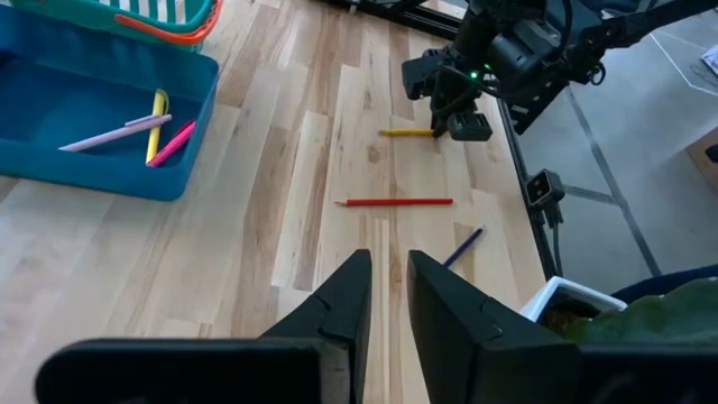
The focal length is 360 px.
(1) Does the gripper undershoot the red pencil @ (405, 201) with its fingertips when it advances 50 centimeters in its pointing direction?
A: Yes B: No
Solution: B: No
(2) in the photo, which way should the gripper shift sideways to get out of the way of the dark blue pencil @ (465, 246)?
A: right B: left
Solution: B: left
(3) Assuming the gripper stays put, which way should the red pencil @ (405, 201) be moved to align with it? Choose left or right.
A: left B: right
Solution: A: left
